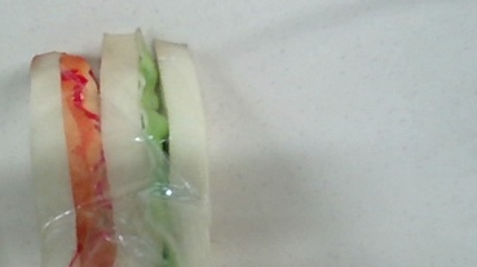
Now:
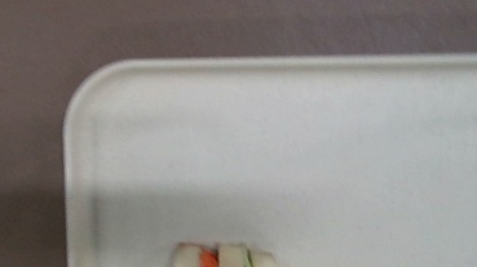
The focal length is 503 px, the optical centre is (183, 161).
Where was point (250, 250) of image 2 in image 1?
[153, 39]
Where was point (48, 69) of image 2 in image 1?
out of view
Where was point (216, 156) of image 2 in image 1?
out of view
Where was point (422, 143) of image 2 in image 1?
out of view
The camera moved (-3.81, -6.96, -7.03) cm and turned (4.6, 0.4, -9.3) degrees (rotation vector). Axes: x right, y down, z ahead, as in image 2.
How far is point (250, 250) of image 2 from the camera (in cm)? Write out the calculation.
Match in image 1: (153, 39)
Lens distortion: small
Without the rotation = (153, 39) rotated by (-4.6, -0.4, 9.3) degrees = (167, 77)
Parallax in y = 77 - 250 = -173 px
Pixels from centre = 77 - 161 = -84 px
Depth = (focal length × move down - pixels from centre × move ahead) / parallax = (503 × (-6.96) - (-84) × (-7.03)) / (-173) = (-3500.88 - 590.52) / (-173) = -4091.4 / (-173) = 23.6 cm
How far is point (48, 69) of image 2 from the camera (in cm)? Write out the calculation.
Match in image 1: out of view, so can't triangulate
Depth ≈ 24.3 cm
